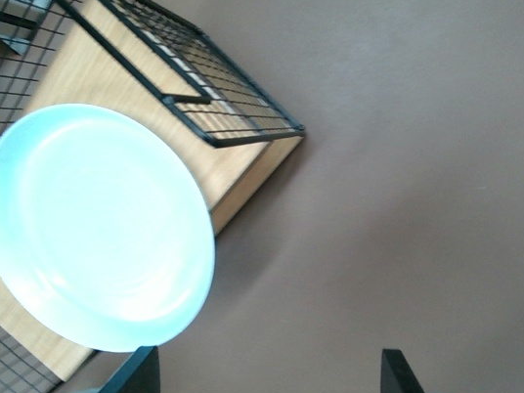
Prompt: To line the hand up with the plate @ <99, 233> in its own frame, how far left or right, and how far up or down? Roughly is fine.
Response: Left: 15 cm, up: 3 cm.

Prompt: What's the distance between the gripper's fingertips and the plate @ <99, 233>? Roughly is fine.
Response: 20 cm.

